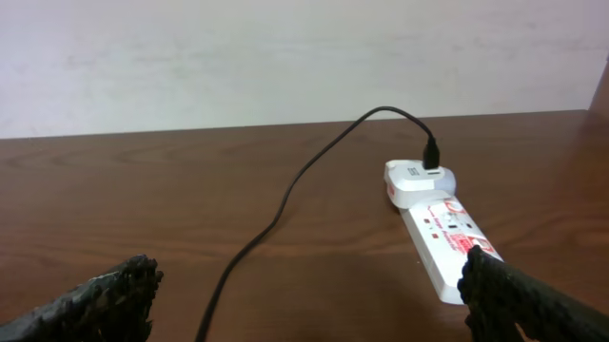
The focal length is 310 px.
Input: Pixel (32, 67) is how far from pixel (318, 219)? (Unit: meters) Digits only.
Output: 0.599
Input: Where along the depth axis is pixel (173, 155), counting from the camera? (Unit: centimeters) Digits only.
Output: 54.0
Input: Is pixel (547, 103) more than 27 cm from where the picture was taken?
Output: Yes
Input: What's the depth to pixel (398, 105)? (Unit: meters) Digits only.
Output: 0.611
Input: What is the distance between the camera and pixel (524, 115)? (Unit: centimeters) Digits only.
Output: 59.8
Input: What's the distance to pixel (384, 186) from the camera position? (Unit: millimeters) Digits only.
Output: 415
